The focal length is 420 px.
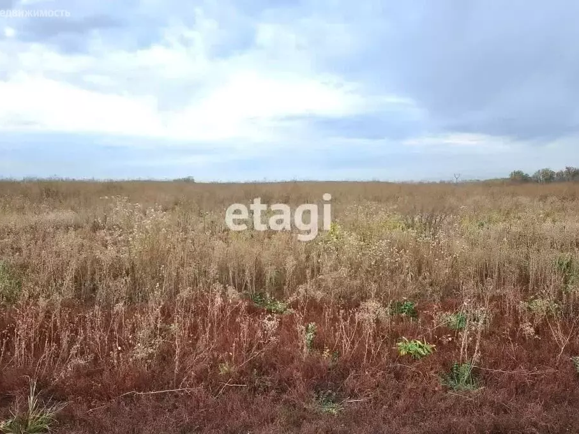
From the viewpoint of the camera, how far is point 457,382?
3.36 m

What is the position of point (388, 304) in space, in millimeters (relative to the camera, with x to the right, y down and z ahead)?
(1075, 950, 4646)

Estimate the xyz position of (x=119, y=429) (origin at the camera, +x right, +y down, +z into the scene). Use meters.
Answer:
(-1.11, 1.39, 2.74)

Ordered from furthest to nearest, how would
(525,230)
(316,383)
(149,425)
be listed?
(525,230) → (316,383) → (149,425)

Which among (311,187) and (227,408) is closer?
(227,408)

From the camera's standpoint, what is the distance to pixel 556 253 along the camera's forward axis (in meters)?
5.84

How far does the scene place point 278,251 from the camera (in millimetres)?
6213

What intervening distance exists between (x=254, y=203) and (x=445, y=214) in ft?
19.6

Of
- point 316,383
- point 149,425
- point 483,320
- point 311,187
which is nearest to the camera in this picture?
point 149,425

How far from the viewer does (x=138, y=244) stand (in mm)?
6052

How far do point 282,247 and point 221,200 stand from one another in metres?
8.33

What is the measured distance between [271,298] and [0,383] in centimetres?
267

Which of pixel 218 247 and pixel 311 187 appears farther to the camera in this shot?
pixel 311 187

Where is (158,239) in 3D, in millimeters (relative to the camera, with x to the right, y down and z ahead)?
(-1950, 329, 6265)

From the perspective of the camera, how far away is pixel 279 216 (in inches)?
405

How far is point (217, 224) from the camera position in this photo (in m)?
8.50

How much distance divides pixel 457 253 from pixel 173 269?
3.87 meters

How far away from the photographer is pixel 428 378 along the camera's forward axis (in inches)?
133

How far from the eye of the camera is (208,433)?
8.99 ft

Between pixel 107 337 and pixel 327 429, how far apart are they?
2.19m

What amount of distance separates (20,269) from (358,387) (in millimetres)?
4627

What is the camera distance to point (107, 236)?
257 inches

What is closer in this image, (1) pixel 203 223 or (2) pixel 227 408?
(2) pixel 227 408
